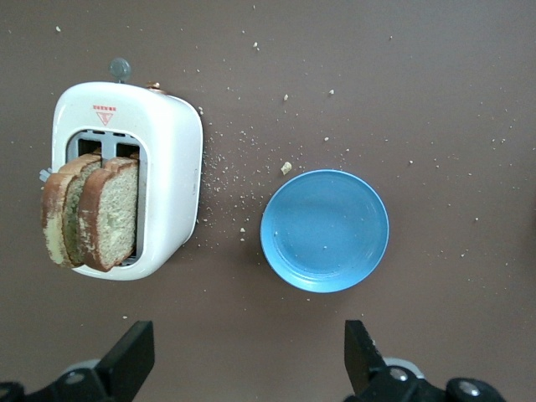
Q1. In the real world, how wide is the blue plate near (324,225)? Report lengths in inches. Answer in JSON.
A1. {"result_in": 7.7}

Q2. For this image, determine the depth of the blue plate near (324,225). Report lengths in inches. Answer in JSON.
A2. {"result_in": 20.3}

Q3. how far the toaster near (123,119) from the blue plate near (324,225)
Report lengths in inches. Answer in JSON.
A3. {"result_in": 12.7}

